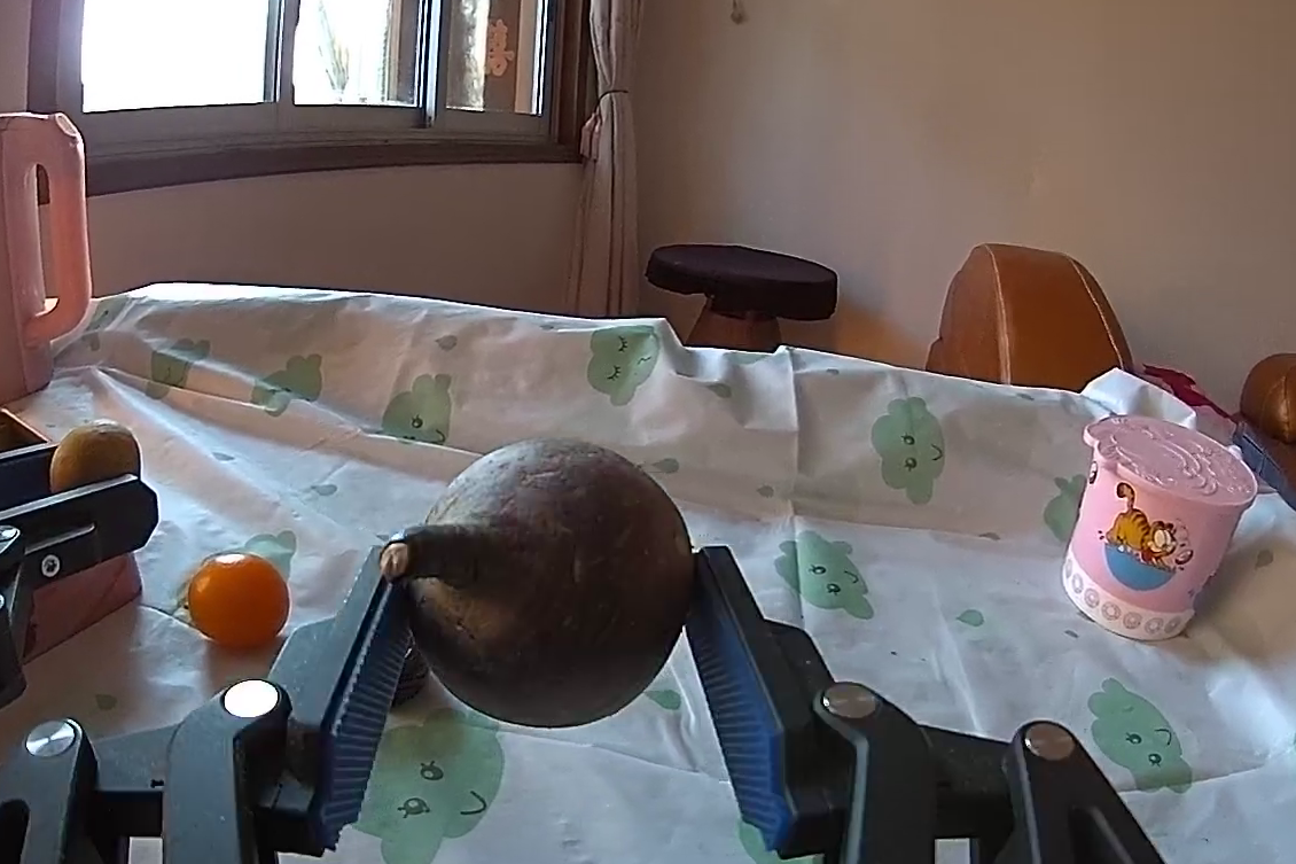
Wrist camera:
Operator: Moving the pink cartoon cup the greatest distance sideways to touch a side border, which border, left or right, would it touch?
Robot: left
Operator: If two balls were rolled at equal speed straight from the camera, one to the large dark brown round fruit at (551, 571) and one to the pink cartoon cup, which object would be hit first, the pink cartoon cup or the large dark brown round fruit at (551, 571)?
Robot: the large dark brown round fruit
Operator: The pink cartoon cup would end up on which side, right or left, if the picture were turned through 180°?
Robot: left
